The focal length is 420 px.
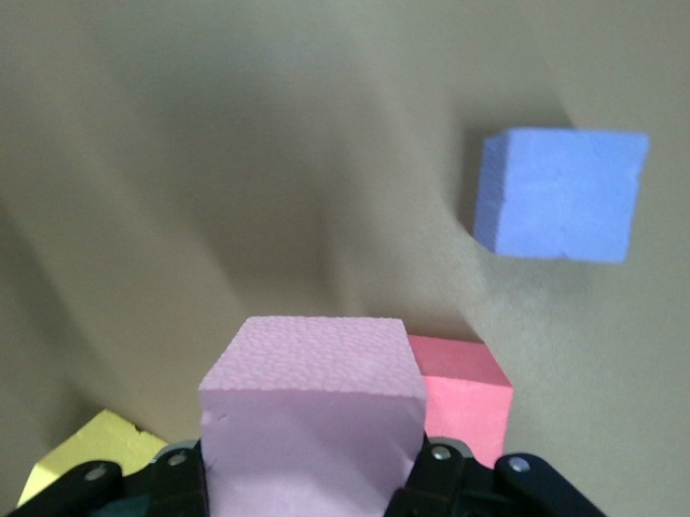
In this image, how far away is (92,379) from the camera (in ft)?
0.97

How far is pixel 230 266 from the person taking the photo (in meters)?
0.27

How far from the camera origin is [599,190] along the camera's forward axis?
0.620ft

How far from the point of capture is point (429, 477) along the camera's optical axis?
3.94 inches

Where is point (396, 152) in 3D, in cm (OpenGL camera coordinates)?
(2.9, 6.4, -24.9)

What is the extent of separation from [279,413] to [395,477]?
0.04 m

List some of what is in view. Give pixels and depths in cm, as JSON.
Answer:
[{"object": "pale pink block", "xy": [313, 392], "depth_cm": 10.6}, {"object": "deep pink block", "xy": [467, 388], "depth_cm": 21.2}]

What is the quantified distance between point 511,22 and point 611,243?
0.442 ft

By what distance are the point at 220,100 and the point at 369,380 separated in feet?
0.68

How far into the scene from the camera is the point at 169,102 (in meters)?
0.26

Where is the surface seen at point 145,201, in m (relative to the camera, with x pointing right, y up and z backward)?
(-0.131, 0.038, -0.268)

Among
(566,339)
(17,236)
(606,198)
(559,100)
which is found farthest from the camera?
(17,236)

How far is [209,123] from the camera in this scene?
255 mm

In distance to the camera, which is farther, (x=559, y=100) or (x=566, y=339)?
(x=566, y=339)

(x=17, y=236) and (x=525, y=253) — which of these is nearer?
(x=525, y=253)

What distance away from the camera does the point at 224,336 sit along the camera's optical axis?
281 mm

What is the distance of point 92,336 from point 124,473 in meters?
0.09

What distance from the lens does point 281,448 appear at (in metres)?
0.11
